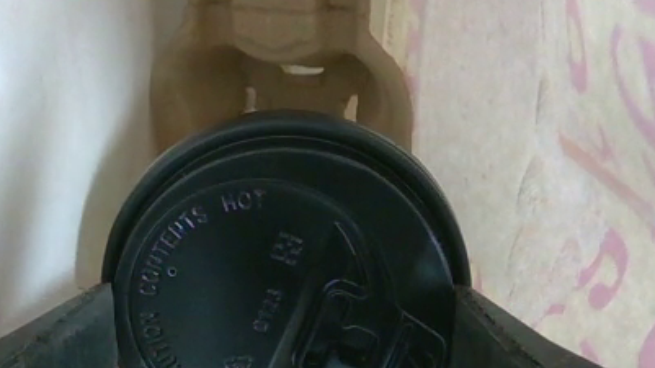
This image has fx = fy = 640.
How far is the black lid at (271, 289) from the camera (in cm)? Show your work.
True size ≈ 7.9 cm
Endpoints: (106, 253), (450, 329)
Size in the image = √((450 − 106)² + (329 − 253)²) = 352 px
Depth = focal length × true size / size in the image = 640 × 7.9 / 352 = 14.4 cm
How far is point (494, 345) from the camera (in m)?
0.12
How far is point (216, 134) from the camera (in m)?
0.14
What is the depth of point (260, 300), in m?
0.14
